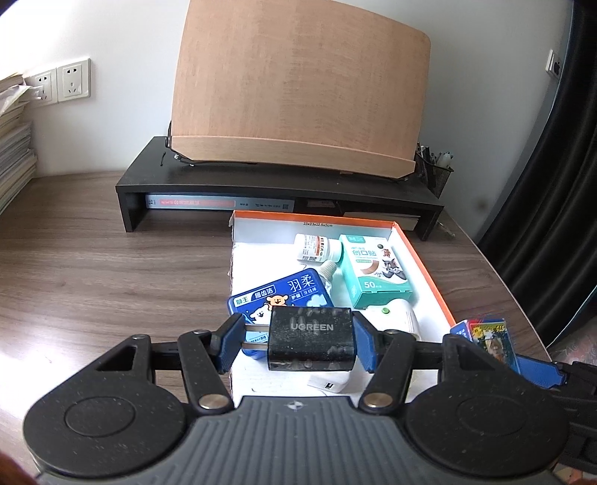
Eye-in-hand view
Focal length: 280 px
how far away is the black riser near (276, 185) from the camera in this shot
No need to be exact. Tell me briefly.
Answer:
35 cm, roughly.
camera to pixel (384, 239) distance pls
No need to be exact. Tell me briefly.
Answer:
Roughly 37 cm from the viewpoint.
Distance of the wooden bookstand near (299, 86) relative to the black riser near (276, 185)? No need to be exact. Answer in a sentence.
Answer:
It comes to 15 cm.
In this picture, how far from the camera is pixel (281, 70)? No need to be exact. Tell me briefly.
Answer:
33 cm.
